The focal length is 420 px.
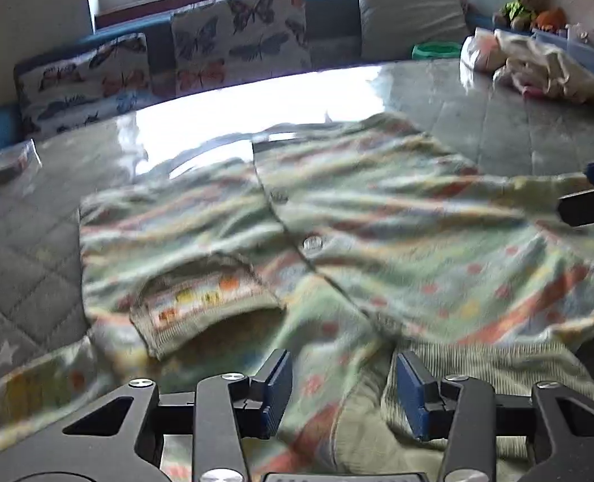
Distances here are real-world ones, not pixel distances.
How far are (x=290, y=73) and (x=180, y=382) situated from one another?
5.766 feet

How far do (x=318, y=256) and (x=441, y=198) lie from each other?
11.5 cm

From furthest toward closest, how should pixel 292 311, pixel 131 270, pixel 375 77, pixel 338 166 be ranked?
pixel 375 77, pixel 338 166, pixel 131 270, pixel 292 311

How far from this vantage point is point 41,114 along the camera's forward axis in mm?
1460

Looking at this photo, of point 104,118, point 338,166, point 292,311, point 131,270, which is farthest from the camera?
point 104,118

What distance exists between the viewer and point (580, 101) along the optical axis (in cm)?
50.4

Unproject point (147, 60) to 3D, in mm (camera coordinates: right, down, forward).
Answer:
(-676, -792, 1660)

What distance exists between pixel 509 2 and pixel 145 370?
2457 mm

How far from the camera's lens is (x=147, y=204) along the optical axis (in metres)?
0.349

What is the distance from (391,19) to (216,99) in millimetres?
1616

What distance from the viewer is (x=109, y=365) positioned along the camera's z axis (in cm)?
19.4

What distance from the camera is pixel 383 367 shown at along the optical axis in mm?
184

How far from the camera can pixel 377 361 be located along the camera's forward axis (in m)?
0.187

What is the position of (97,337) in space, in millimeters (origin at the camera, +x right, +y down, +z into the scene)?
(-110, 50, 207)

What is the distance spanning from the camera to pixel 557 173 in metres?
0.341

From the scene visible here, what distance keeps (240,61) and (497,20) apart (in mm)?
1320

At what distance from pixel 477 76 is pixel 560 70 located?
0.145m

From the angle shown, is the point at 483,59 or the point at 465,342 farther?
the point at 483,59

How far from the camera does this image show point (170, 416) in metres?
0.093

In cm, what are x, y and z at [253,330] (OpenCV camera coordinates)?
(-2.3, 4.7, 21.8)

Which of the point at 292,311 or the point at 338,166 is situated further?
the point at 338,166

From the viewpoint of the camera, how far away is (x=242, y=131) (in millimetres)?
464

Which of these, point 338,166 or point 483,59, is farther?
point 483,59
